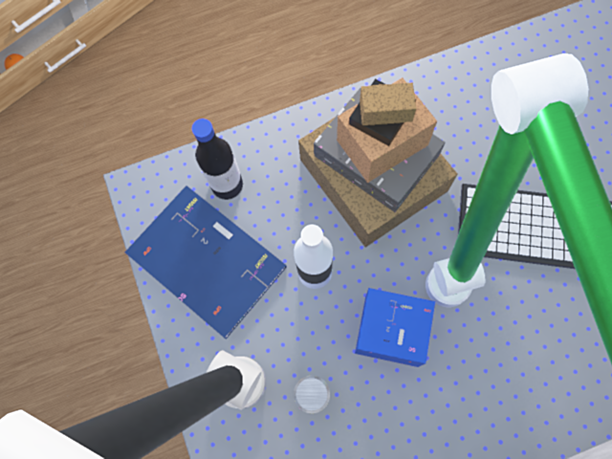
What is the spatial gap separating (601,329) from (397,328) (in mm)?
454

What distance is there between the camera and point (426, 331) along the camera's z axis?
3.019 feet

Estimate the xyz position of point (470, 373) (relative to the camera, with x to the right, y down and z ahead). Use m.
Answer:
(0.274, 0.239, 0.981)

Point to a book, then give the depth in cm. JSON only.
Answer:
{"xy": [206, 261], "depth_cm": 103.3}

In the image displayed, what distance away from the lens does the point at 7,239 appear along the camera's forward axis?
1721 millimetres

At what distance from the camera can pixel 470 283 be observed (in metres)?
0.908

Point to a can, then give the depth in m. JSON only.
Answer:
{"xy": [312, 394], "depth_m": 0.850}

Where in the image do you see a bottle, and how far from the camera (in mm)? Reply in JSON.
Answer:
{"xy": [314, 257], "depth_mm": 869}

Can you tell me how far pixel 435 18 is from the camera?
189.1 cm

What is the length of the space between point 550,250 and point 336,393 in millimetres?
442

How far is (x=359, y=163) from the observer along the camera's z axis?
3.009ft

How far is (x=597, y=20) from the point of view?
1168 mm

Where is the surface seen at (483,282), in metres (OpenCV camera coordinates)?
(0.274, 0.082, 0.912)

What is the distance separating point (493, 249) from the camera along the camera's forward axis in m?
1.023

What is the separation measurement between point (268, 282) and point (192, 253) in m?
0.144

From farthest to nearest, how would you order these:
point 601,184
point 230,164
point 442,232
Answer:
1. point 442,232
2. point 230,164
3. point 601,184

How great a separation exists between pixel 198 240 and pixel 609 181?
74.8 centimetres

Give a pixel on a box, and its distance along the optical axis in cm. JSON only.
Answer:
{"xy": [387, 103], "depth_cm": 81.2}

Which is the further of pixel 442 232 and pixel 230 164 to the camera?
pixel 442 232

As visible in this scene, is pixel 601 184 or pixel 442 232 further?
pixel 442 232

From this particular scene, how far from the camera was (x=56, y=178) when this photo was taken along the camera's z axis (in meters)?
1.772
